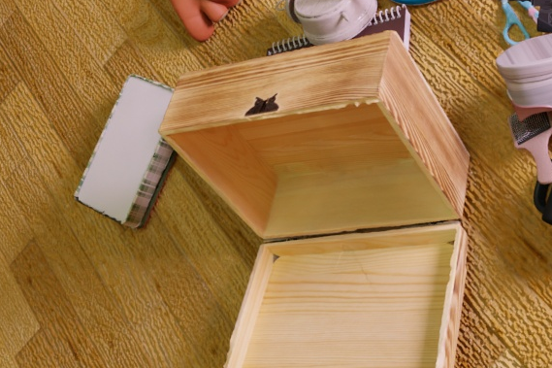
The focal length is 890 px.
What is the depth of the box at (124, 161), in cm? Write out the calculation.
Edge pixels: (164, 85), (105, 216)
True span ~ 20.5 cm
Span in pixels = sqrt((164 - 105)**2 + (216 - 85)**2) = 144 px
Depth = focal length * true span / span in pixels = 890 * 20.5 / 144 = 126.7 cm
